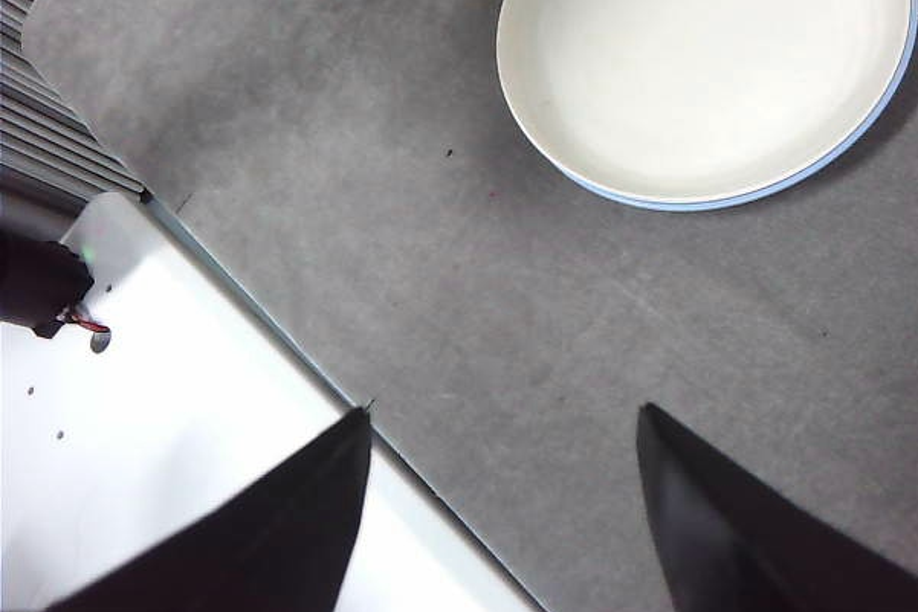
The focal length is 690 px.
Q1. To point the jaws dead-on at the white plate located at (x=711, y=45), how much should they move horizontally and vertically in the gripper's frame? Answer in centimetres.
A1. right 11.2, up 4.8

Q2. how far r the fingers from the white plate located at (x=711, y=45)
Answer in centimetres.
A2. 30.7

